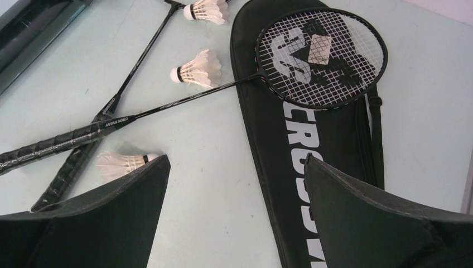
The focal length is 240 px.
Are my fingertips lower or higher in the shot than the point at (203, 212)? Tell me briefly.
In the shot, the fingertips appear higher than the point at (203, 212).
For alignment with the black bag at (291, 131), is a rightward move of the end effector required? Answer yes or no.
yes
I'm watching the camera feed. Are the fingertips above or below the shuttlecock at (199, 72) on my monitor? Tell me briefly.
In the 2D image, the fingertips are below the shuttlecock at (199, 72).
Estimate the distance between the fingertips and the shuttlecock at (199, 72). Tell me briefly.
approx 25.6 cm
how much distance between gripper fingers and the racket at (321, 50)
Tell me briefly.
36.0 cm, roughly.
